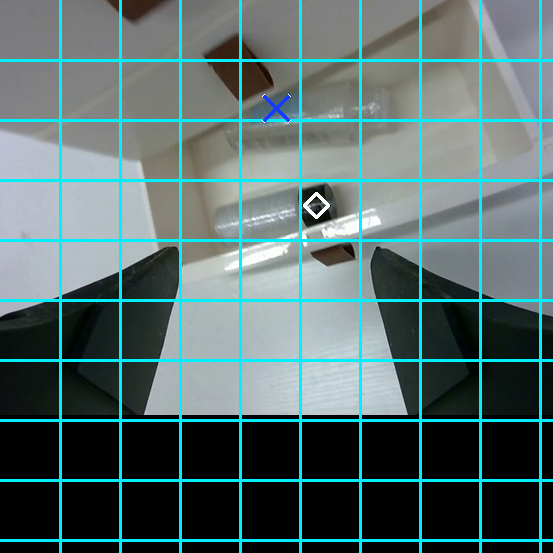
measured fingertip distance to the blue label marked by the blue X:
5.3 in
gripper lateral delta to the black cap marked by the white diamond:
right 1.1 in
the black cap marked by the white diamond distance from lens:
9.2 in
